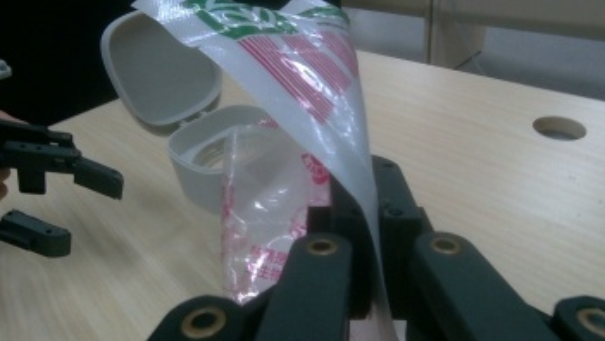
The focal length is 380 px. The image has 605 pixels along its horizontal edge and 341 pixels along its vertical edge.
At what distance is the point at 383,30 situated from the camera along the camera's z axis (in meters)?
2.417

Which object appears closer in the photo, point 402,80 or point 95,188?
point 95,188

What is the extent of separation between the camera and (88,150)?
18.99 inches

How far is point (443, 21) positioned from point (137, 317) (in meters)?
1.826

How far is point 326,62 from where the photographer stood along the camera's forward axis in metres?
0.098

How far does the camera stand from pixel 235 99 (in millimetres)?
544

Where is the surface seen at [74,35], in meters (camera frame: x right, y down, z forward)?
(-0.493, -0.295, 0.831)

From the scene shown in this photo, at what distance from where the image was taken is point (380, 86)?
0.510 meters

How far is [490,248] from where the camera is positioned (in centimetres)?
27.1

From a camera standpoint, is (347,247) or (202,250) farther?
(202,250)

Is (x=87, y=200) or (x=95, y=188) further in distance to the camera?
(x=87, y=200)

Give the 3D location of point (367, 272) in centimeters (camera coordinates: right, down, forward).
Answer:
(1.4, 2.2, 7.9)

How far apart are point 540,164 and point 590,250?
0.338 feet

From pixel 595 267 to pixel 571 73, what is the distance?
6.633 ft

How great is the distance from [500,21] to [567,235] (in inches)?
61.81

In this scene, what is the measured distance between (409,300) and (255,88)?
56 mm

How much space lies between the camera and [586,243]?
0.857ft

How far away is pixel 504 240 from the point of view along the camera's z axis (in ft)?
0.904

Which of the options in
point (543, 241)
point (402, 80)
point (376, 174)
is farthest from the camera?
point (402, 80)

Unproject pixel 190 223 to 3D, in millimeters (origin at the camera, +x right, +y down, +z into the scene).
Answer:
(-100, 47, 346)

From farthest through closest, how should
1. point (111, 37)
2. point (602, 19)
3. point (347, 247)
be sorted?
point (602, 19)
point (111, 37)
point (347, 247)

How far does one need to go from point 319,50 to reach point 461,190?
0.875ft

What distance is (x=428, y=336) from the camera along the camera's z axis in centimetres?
6.7
